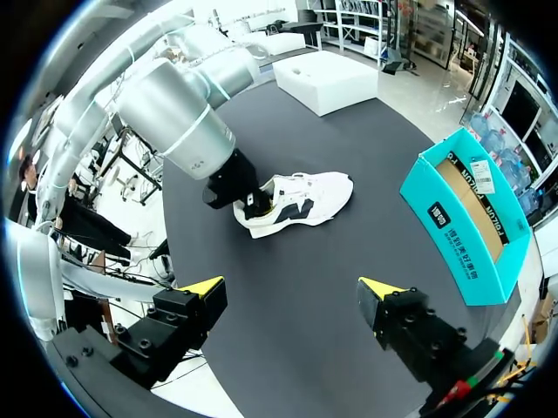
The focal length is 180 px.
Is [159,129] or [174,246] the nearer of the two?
[159,129]

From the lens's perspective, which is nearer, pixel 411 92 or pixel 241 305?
pixel 241 305

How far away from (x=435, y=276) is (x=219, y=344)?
0.575 meters

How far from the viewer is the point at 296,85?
59.8 cm

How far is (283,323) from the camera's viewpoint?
1.187ft

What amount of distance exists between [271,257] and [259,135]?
0.438m

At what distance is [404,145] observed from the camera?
0.498 meters

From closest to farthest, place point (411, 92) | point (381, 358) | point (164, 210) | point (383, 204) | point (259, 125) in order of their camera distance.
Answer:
point (381, 358)
point (383, 204)
point (164, 210)
point (259, 125)
point (411, 92)

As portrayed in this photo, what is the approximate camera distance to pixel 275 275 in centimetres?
41.1

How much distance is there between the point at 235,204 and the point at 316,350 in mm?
384

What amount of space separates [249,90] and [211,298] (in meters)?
1.027

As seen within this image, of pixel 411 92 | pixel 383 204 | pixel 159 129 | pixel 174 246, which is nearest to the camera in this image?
pixel 159 129

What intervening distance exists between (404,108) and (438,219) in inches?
84.73

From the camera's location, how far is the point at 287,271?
41.1 cm

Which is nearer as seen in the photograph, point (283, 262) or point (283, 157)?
point (283, 262)

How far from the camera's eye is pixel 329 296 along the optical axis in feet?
1.219

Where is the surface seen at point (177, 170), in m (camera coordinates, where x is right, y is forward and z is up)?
(-0.475, 0.637, 0.182)

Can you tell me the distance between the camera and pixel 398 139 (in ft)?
1.679

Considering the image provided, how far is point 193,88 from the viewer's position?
0.174 m

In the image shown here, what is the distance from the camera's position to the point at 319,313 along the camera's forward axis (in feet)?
1.180

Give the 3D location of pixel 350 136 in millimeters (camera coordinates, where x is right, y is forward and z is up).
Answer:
(192, 545, 258)

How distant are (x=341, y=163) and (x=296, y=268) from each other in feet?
1.050

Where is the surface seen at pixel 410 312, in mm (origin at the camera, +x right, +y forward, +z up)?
(54, 62, -45)
